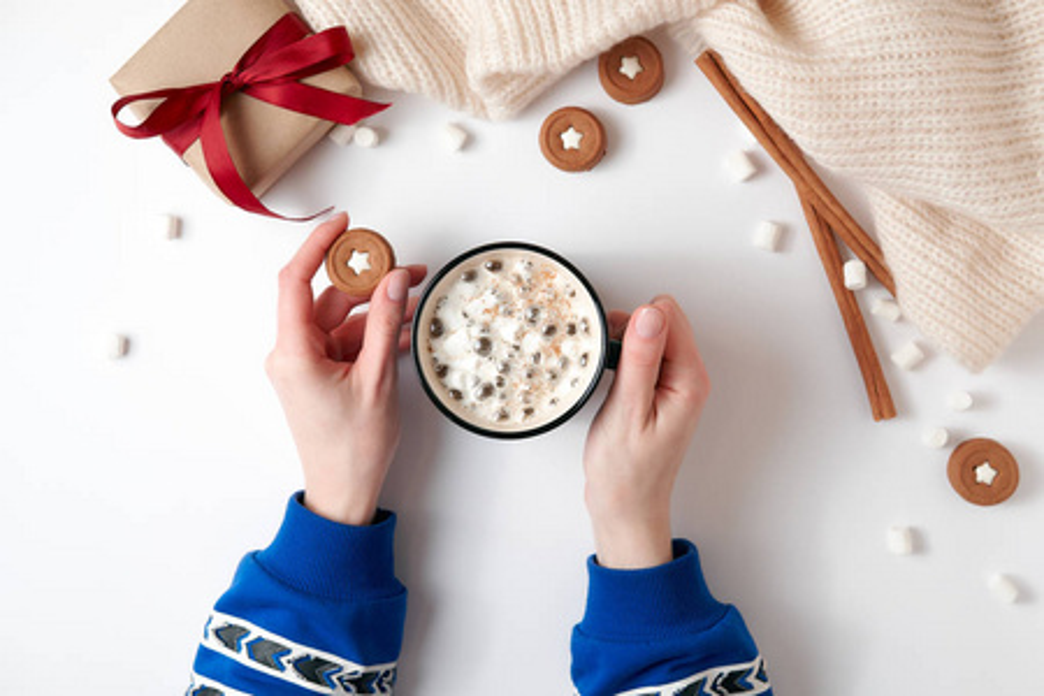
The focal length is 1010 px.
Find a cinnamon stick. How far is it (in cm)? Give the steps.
Location: (796, 165)
Edges: (704, 54), (894, 293)
Size in pixels = √((894 − 704)² + (293 − 54)²) = 305 px
Physical size ≈ 16.0 cm
Depth = focal length × physical size / size in pixels = 1010 × 16.0 / 305 = 53.0 cm
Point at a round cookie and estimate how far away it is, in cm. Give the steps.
Location: (982, 472)
Edges: (950, 455), (1015, 490)
Size in pixels = √((1015 − 950)² + (490 − 455)²) = 74 px
Physical size ≈ 3.9 cm
Depth = focal length × physical size / size in pixels = 1010 × 3.9 / 74 = 53.2 cm
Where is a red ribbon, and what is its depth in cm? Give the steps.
Location: (261, 84)
Edges: (128, 135), (353, 54)
Size in pixels = √((353 − 128)² + (135 − 54)²) = 239 px
Physical size ≈ 12.1 cm
Depth = focal length × physical size / size in pixels = 1010 × 12.1 / 239 = 51.1 cm
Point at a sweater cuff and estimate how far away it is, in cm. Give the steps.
Location: (650, 599)
Edges: (588, 609), (708, 590)
Size in pixels = √((708 − 588)² + (609 − 590)²) = 121 px
Physical size ≈ 6.0 cm
Depth = focal length × physical size / size in pixels = 1010 × 6.0 / 121 = 50.1 cm
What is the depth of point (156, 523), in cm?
55.7
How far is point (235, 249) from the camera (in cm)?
55.1
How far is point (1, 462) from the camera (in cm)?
55.9
